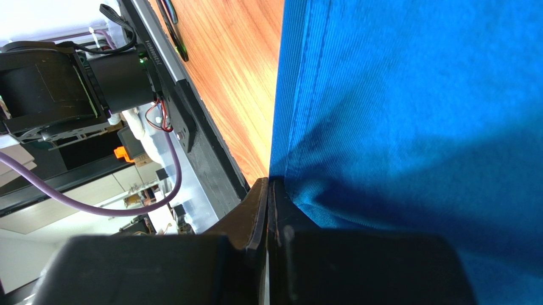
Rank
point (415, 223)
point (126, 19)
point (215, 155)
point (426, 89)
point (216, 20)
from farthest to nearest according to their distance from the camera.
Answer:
point (126, 19) > point (215, 155) > point (216, 20) > point (415, 223) > point (426, 89)

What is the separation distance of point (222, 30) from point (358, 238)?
0.15m

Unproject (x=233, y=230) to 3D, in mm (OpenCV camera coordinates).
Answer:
(-10, 22, 78)

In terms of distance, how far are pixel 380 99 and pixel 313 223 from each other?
0.05 metres

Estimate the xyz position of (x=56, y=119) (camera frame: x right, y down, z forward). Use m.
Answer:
(-0.191, -0.029, 0.244)

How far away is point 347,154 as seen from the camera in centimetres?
11.3

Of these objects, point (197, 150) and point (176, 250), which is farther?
point (197, 150)

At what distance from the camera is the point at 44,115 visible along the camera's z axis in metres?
0.24

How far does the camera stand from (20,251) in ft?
10.48

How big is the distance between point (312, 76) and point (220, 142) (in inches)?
6.75

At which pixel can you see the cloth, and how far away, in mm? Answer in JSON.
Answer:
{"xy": [420, 108], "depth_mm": 82}

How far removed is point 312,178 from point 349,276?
0.349 feet

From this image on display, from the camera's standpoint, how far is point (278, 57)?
0.393 feet

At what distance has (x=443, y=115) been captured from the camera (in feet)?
0.25

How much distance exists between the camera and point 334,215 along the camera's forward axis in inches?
5.36

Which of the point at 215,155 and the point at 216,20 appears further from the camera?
the point at 215,155

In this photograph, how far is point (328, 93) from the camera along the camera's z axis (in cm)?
10.8

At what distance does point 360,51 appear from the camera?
8.9cm
